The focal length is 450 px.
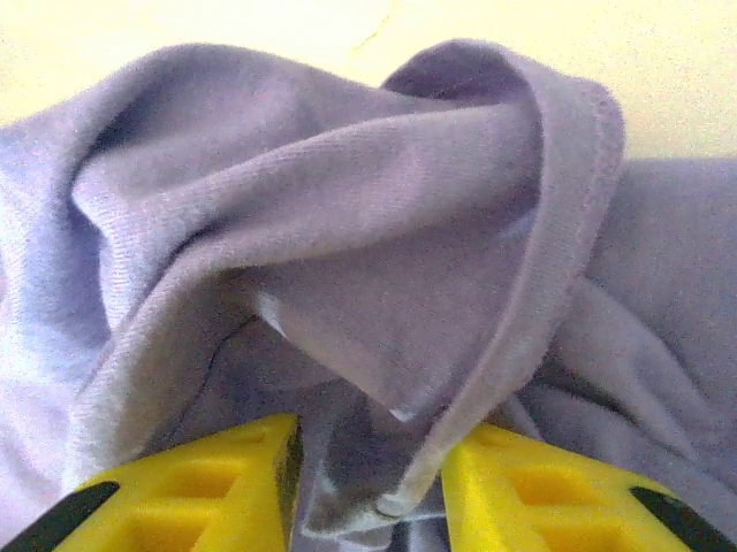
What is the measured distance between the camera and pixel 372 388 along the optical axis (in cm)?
8.0

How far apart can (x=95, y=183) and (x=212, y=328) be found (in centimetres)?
3.0

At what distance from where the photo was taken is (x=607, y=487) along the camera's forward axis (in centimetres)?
6.4

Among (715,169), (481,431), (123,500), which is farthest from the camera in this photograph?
(715,169)

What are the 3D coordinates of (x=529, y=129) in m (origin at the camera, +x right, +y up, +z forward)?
(0.028, 0.025, 0.078)

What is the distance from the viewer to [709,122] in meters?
0.112

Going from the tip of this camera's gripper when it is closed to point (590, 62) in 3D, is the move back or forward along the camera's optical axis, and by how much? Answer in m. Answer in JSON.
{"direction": "forward", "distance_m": 0.031}

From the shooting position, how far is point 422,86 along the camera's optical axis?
0.106 metres

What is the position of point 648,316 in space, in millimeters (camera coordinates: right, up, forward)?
(61, -9, 97)

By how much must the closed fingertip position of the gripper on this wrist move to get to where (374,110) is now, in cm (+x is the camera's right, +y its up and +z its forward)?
(0.0, 6.8, 0.1)

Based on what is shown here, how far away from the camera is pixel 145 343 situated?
6.9 cm

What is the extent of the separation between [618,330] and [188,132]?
0.302 ft

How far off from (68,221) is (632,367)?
0.109 metres

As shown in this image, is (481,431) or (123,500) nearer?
(123,500)

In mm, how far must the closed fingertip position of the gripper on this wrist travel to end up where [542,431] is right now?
36

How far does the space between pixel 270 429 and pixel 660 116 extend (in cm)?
12.2

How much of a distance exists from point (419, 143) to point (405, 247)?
18mm

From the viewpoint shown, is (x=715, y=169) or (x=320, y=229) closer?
(x=320, y=229)

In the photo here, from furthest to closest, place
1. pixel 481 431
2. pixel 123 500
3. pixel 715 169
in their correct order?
pixel 715 169 → pixel 481 431 → pixel 123 500

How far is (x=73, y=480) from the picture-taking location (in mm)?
74

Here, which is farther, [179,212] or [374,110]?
[374,110]

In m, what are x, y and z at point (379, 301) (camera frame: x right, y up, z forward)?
(0.002, -0.005, 0.080)

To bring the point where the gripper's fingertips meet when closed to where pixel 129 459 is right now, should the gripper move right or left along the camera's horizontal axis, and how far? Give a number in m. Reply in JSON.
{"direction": "left", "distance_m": 0.040}

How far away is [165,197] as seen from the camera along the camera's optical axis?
0.070 m

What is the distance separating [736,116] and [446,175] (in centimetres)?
8.7

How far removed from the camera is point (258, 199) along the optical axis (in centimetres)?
7.2

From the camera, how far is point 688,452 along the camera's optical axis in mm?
90
